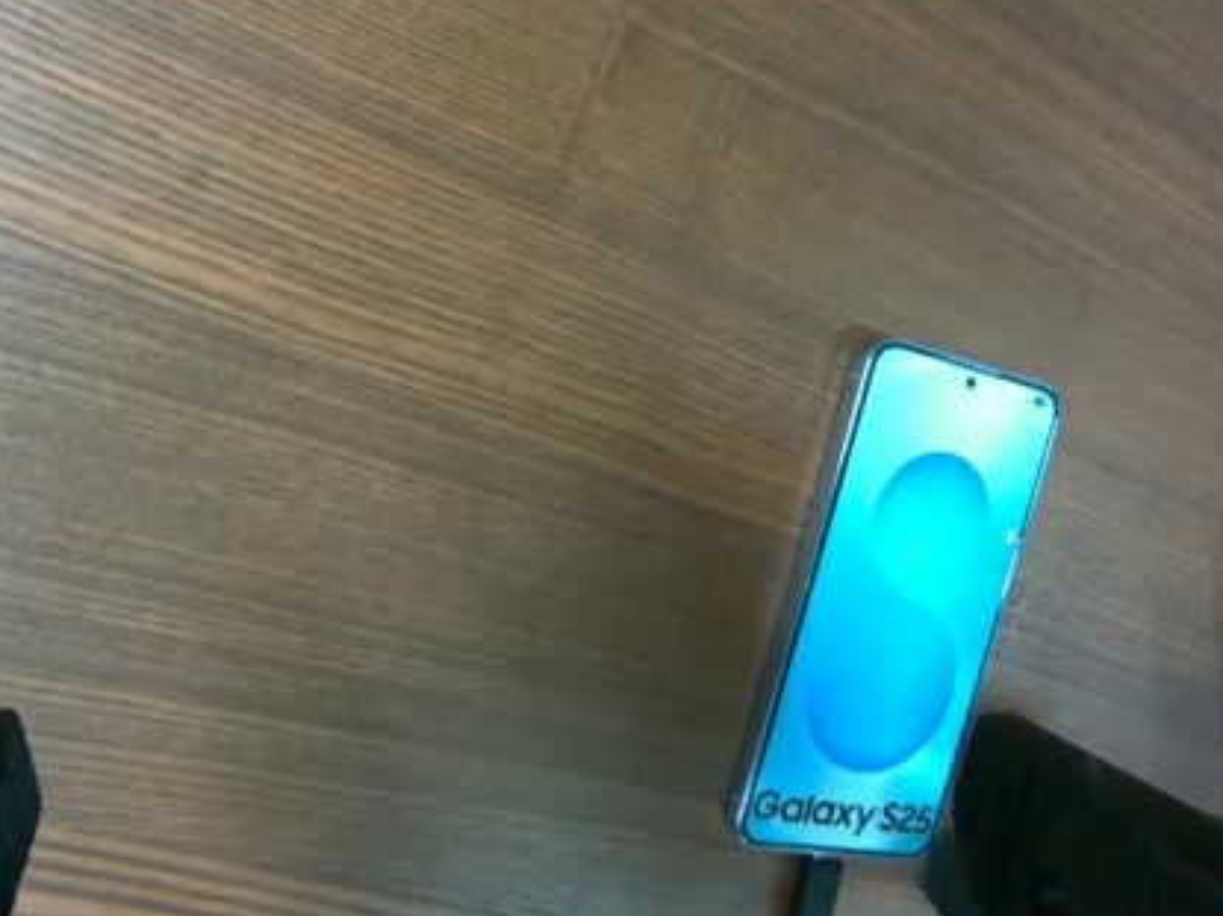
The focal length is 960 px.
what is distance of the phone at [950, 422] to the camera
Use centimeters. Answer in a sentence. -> In camera coordinates, the phone at [950, 422] has a depth of 26.6 cm.
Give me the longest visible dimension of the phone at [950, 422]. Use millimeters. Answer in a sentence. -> A ruler laid along the phone at [950, 422] would read about 145 mm.
